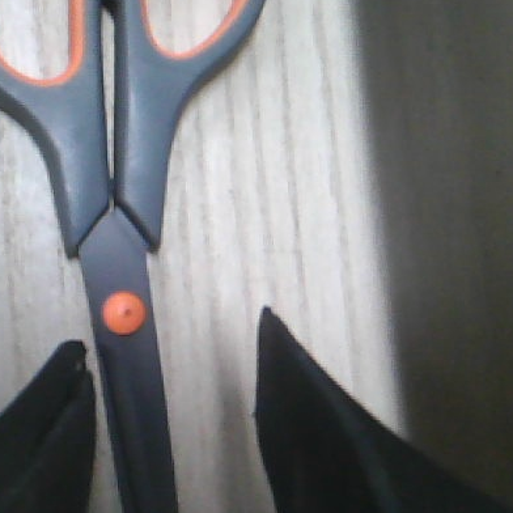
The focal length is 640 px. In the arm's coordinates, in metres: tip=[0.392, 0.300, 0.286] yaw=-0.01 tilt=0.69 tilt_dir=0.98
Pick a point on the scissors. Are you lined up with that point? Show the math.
Scissors: pixel (109, 211)
Where the gripper would land if lowered vertically: (121, 377)
Error right in the image ≈ -0.002 m
Error up in the image ≈ 0.038 m
Image right, in the arm's axes = (cos(yaw), sin(yaw)) = (cos(-0.01), sin(-0.01)) = (1.000, -0.010)
Image up, in the arm's axes = (-sin(yaw), cos(yaw)) = (0.010, 1.000)
Move = error right * image right + error up * image up = -0.002 * (1.000, -0.010) + 0.038 * (0.010, 1.000) = (-0.002, 0.038) m
New position = tip + move = (0.392, 0.300) + (-0.002, 0.038) = (0.390, 0.338) m
Distance to move = sqrt((-0.002)^2 + 0.038^2) = 0.038 m
Lined up (within 0.02 m)? 0.038 >= 0.02, so no
